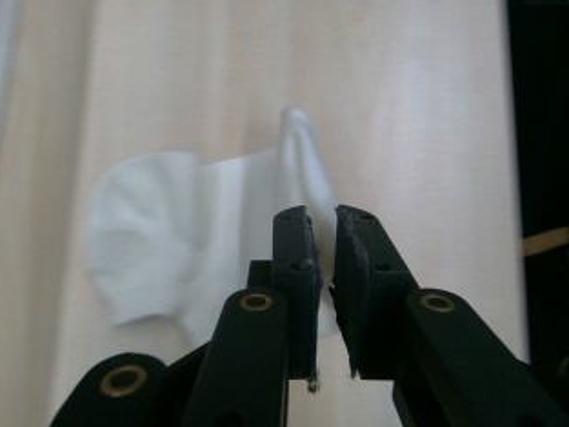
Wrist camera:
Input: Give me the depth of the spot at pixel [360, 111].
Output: 7.3 in
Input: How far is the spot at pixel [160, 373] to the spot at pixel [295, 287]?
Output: 1.2 in
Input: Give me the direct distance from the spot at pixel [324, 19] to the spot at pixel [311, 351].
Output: 6.5 in
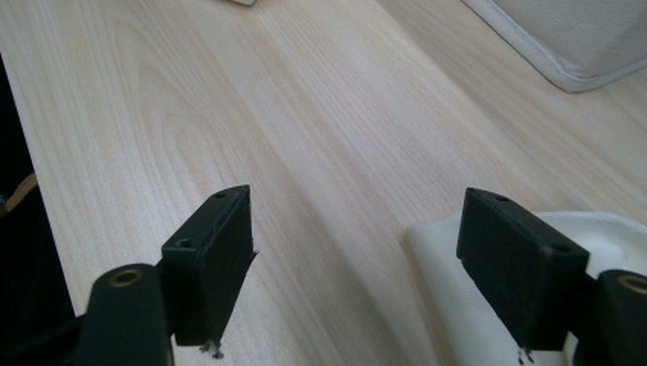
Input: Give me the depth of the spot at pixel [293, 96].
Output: 6.6 in
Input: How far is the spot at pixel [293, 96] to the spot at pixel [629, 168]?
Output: 6.0 in
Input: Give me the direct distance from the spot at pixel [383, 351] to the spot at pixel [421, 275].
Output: 1.3 in
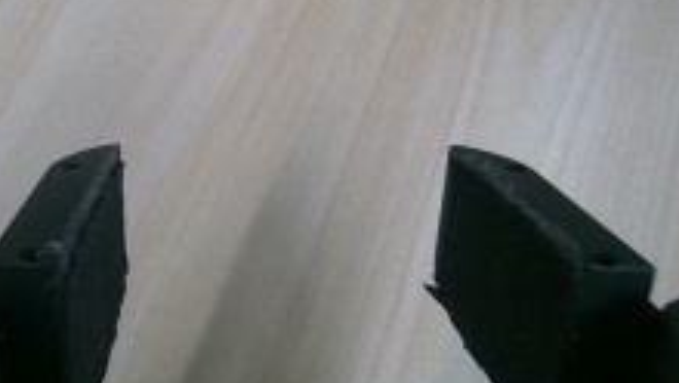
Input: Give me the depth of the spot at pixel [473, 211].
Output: 3.8 in
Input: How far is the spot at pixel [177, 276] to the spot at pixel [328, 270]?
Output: 1.4 in
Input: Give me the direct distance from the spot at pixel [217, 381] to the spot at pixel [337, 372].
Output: 1.1 in
